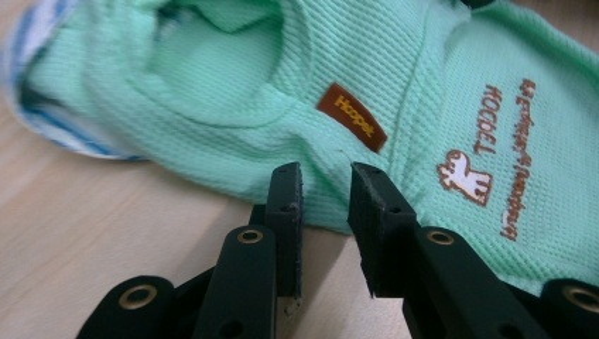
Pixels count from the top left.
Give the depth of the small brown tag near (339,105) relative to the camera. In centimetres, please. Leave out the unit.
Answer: 10.5
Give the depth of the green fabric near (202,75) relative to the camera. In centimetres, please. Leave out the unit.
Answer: 10.9
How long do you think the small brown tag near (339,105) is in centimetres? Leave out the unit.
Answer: 2.6
